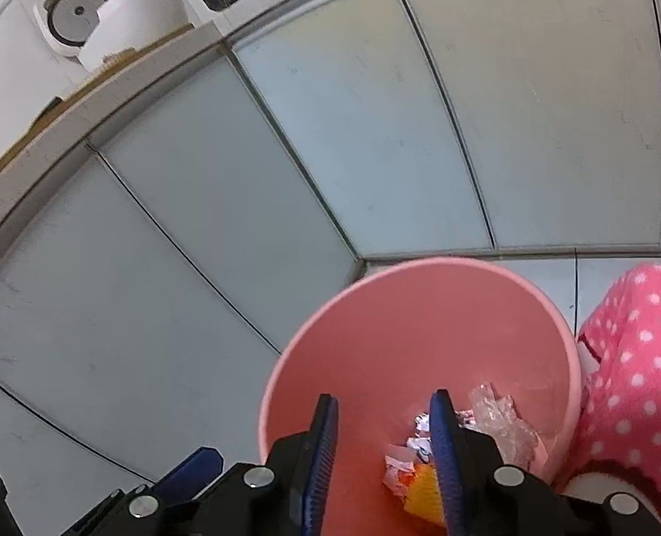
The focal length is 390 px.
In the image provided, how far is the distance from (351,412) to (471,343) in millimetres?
130

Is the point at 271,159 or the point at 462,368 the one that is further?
the point at 271,159

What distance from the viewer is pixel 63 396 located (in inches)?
17.67

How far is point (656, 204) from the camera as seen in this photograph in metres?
0.554

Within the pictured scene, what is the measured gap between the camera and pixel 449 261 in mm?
290

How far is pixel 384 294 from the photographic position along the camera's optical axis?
32.5cm

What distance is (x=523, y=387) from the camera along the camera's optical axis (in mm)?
308

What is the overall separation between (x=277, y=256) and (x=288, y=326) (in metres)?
0.153

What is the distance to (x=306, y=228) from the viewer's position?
91.0 cm

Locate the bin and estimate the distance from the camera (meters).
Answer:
[419,330], 0.340 meters

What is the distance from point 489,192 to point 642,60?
416 mm

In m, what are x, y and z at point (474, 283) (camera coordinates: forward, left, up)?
(0.280, -0.108, -0.011)

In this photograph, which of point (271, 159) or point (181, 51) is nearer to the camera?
point (181, 51)

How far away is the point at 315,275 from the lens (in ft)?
3.068

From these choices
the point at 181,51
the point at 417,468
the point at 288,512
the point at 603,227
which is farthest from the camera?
the point at 603,227

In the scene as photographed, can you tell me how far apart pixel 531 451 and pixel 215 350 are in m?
0.554

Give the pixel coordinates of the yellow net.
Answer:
(421, 486)

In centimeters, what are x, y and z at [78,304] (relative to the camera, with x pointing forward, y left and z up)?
(48.8, 37.5, -4.3)

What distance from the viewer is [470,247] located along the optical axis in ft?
2.866
